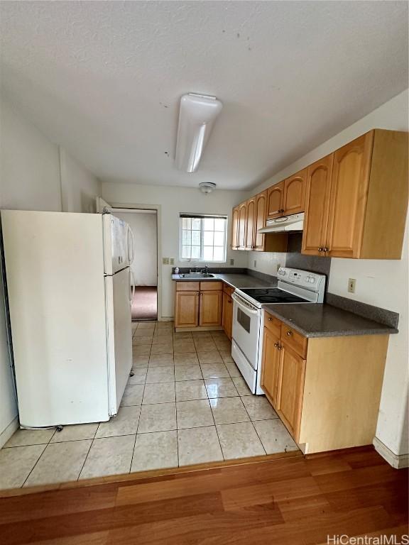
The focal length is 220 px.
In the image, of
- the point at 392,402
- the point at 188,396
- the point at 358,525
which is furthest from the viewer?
the point at 188,396

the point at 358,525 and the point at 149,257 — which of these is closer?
the point at 358,525

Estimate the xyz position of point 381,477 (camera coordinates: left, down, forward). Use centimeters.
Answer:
(-113, 130, 139)

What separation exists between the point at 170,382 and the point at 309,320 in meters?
1.55

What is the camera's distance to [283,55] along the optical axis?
1.14 metres

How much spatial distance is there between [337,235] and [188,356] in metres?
2.19

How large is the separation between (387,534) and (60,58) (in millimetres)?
3033

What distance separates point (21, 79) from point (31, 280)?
4.21ft

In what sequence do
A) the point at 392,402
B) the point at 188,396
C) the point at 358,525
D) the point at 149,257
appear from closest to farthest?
the point at 358,525, the point at 392,402, the point at 188,396, the point at 149,257

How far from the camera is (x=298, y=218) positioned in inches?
77.4

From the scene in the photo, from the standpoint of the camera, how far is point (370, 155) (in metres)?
1.30

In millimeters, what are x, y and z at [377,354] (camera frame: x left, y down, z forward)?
(-1169, 554, 1481)

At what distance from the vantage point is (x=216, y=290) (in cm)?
356

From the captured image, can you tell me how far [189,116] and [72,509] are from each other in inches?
99.5

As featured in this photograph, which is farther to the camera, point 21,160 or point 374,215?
point 21,160

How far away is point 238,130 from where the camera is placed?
1.91m

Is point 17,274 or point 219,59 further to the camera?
point 17,274

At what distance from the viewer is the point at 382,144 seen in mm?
1300

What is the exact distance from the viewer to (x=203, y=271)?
4070mm

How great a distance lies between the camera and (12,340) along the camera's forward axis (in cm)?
160

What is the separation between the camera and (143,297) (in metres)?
5.87

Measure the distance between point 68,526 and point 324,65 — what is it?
109 inches

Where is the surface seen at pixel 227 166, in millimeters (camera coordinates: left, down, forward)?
(-291, -1340, 2766)
